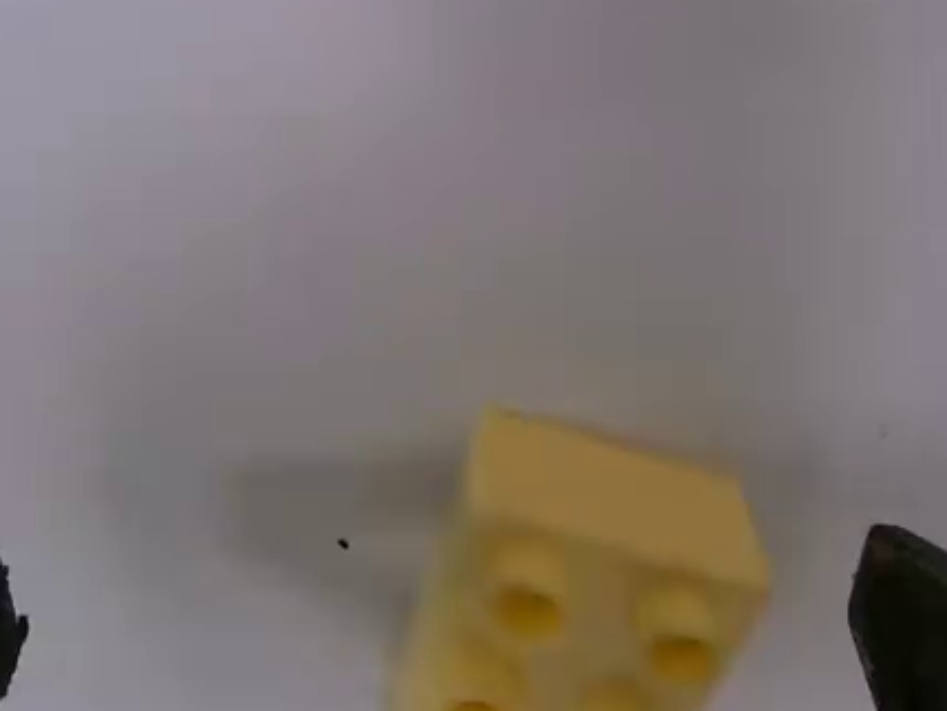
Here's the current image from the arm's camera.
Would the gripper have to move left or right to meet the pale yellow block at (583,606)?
right
